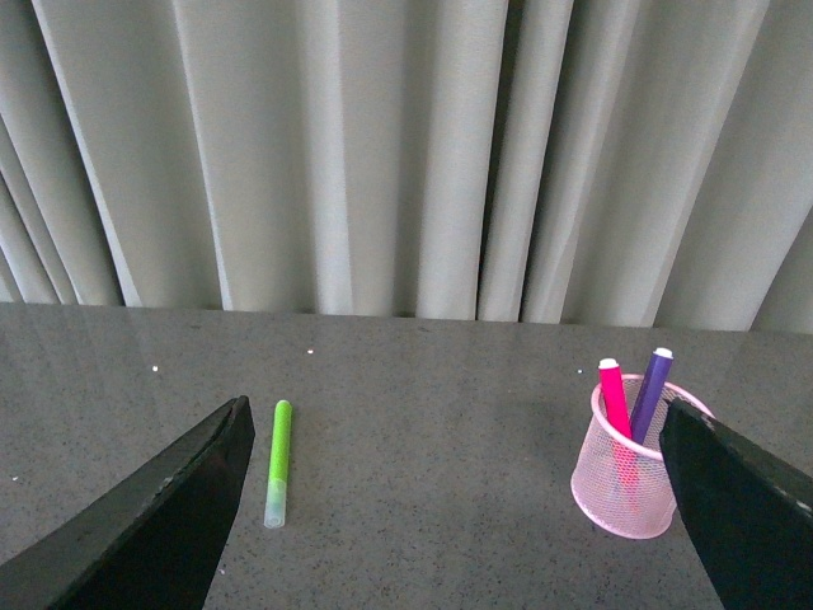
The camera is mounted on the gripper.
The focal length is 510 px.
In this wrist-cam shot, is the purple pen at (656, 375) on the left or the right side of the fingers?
From what I can see, right.
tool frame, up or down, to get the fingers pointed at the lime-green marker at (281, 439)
Shift down.
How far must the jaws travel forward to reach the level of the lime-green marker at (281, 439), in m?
Close to 0.257 m.
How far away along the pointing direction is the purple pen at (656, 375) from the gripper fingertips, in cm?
23.2 cm from the fingertips.
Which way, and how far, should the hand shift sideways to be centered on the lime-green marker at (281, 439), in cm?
12.0 cm to the left.
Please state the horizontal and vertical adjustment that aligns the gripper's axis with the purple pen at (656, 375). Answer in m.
Shift 0.183 m to the right and 0.166 m down.
